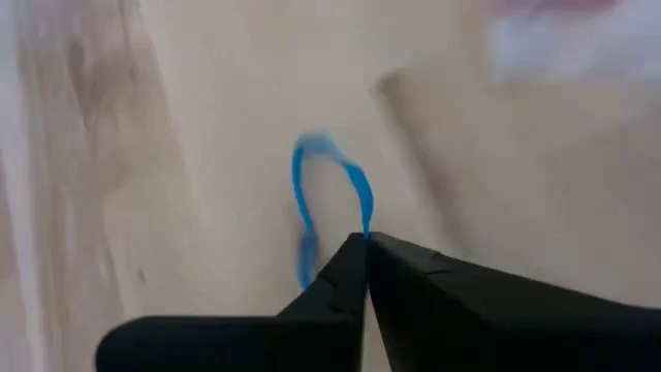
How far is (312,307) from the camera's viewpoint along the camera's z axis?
0.198ft

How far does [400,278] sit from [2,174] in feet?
0.63

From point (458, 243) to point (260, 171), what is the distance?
8.1 centimetres

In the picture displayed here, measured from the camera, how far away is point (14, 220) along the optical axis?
15.1 centimetres

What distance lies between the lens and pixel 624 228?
0.371 feet

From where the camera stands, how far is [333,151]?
13.4 cm

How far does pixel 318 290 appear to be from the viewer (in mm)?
67

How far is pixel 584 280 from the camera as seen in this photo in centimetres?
11.2

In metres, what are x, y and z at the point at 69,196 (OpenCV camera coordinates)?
(-0.118, 0.004, 0.149)

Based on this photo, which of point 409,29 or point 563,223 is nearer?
point 563,223

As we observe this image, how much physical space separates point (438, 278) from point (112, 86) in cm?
17.0

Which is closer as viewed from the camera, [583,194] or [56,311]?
[583,194]

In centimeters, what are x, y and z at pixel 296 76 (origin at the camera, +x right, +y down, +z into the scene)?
(-1.5, -4.8, 14.4)

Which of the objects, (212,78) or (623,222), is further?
(212,78)

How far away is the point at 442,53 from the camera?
5.35 inches

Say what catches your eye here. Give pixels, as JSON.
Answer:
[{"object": "blue rubber band", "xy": [328, 191]}]

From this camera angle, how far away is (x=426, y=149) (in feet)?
0.42

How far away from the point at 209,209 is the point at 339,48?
0.287 feet
